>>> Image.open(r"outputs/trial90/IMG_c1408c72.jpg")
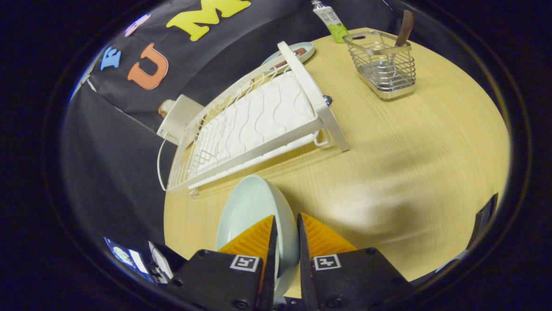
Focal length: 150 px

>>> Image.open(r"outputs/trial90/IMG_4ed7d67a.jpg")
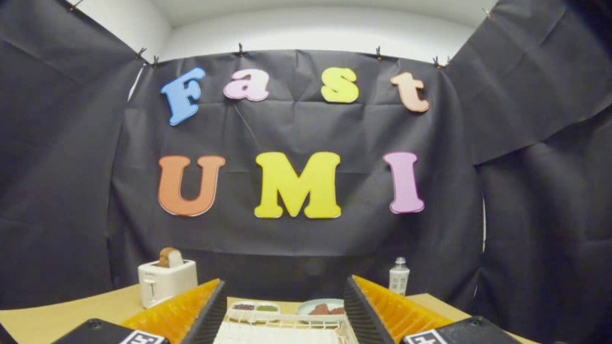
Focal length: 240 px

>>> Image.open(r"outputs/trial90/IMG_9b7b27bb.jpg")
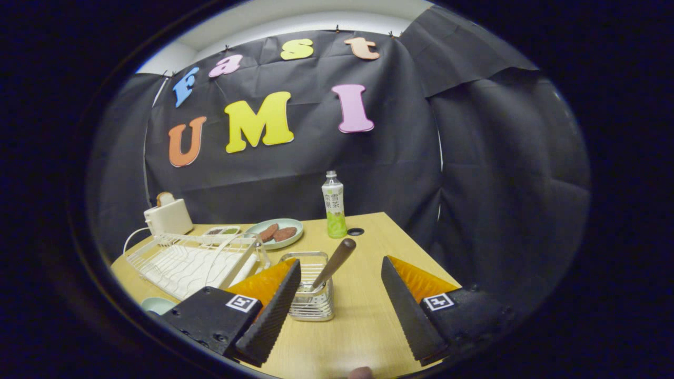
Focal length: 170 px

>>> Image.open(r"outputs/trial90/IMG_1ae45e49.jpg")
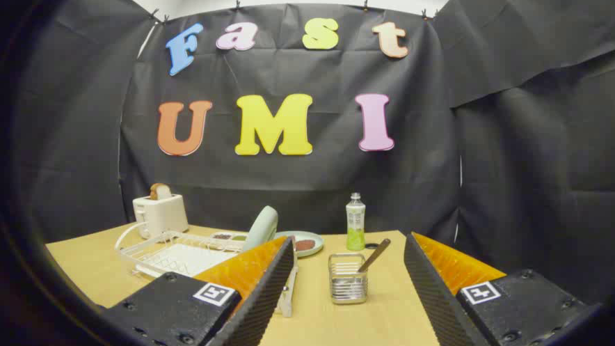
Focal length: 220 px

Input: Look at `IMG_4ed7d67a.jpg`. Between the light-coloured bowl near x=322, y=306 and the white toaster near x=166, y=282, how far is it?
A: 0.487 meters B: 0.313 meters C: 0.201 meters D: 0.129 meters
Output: A
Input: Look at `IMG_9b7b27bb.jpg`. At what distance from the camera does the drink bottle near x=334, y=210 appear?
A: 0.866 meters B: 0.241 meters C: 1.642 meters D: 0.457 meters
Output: D
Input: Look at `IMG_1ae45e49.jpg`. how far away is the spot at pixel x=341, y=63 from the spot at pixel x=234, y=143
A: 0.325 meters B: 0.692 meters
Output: B
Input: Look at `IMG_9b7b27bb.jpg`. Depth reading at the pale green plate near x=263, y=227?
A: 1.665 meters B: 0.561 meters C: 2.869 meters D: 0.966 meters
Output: B
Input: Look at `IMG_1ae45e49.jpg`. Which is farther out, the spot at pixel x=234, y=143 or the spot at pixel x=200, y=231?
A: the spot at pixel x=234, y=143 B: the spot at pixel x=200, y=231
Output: A
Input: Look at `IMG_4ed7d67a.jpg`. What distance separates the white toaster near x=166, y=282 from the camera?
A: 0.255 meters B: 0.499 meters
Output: B
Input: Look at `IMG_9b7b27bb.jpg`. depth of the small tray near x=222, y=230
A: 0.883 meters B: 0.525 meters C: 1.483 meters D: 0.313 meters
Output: B
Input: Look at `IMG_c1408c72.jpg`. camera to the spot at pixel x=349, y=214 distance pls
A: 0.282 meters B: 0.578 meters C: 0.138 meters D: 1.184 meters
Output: C
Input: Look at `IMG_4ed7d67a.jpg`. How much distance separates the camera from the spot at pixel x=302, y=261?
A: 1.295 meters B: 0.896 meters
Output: B
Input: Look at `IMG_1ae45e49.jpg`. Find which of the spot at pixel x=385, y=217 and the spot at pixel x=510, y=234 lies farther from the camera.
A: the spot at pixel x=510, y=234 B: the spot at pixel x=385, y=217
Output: B
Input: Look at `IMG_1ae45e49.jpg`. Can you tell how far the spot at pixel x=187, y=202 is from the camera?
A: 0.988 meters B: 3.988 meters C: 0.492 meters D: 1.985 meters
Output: A
